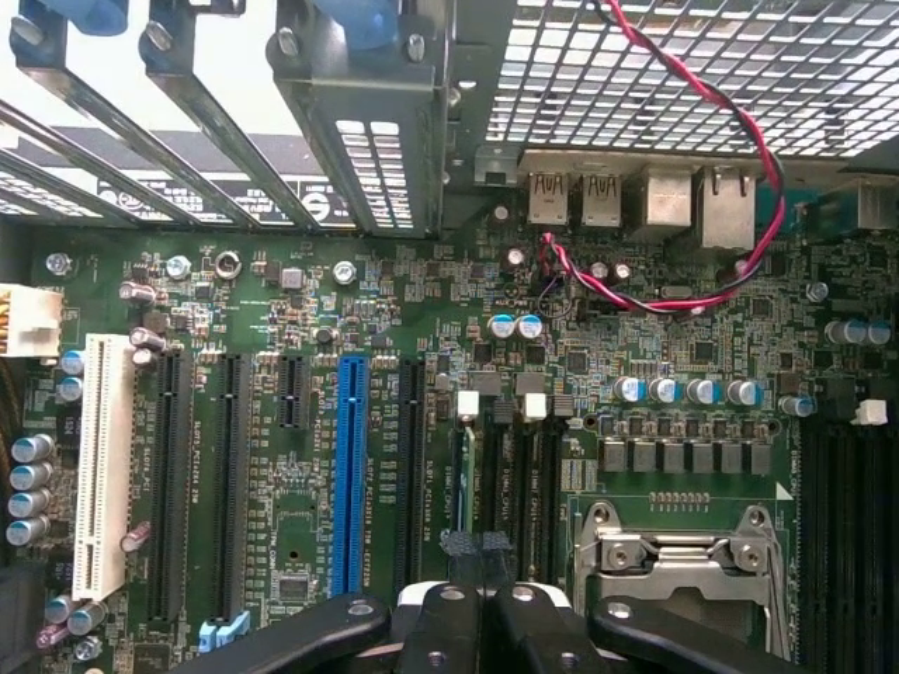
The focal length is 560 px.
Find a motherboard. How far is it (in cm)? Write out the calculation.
Location: (335, 414)
Opposite edges: (51, 452), (799, 432)
Apparent size = √((799 - 51)² + (452 - 432)²) = 748 px
Actual size ≈ 26.8 cm
Depth = focal length × actual size / apparent size = 560 × 26.8 / 748 = 20.1 cm
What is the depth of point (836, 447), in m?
0.197
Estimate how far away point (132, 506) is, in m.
0.192
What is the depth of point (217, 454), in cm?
19.1
